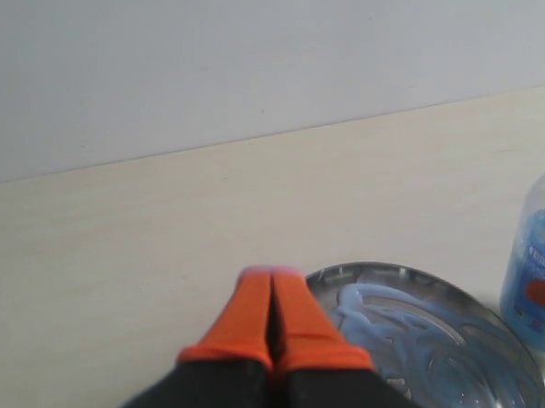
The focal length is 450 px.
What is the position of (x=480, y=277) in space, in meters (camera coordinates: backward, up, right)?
(-0.492, -0.078, 0.221)

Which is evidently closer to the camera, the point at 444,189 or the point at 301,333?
the point at 301,333

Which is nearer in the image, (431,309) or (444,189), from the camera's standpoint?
(431,309)

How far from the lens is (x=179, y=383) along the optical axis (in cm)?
6.8

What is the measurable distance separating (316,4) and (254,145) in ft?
0.692

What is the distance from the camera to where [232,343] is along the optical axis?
81 mm

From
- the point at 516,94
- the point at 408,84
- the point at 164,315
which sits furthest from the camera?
the point at 516,94

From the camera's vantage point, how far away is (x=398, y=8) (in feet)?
1.988

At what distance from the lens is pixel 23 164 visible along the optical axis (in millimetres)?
593

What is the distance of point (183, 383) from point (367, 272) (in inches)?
17.06

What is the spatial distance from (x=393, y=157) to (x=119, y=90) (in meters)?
0.379

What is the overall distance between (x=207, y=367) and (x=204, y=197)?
519mm

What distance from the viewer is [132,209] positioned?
0.568 metres

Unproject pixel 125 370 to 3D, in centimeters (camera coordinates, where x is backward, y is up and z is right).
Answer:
(-41.9, -15.0, -13.2)

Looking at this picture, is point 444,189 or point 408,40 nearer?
point 444,189

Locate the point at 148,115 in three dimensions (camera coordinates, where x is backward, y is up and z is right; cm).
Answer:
(-59.8, 11.8, -16.5)

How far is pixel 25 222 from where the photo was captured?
55.2 centimetres

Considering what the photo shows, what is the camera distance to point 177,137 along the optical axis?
636 millimetres

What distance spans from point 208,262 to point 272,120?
0.256 m

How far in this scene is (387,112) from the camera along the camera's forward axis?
726 millimetres

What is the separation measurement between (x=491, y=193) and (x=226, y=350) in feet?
1.921

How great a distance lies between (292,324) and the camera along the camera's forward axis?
9.0 centimetres

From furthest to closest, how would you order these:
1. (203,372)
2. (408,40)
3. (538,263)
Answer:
(408,40) → (538,263) → (203,372)
